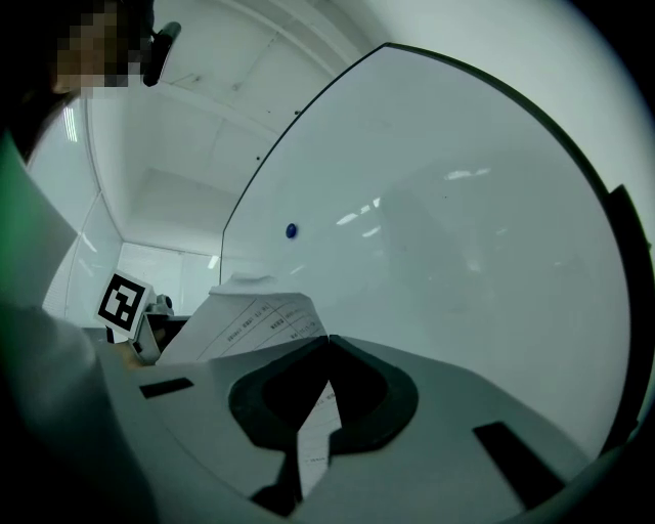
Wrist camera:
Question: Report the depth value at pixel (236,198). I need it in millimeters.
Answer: Pixel (236,198) is at a depth of 3114 millimeters.

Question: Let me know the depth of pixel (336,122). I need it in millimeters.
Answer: From the lens, pixel (336,122) is about 262 millimeters away.

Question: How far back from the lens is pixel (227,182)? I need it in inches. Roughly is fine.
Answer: The distance from the camera to pixel (227,182) is 104 inches.

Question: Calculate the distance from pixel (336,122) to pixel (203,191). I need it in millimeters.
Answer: The distance separating pixel (336,122) and pixel (203,191) is roughly 3688 millimeters.

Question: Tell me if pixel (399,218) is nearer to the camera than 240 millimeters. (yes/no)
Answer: yes

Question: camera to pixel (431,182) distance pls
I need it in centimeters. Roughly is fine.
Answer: Along the camera's viewing axis, pixel (431,182) is 14 centimeters out.

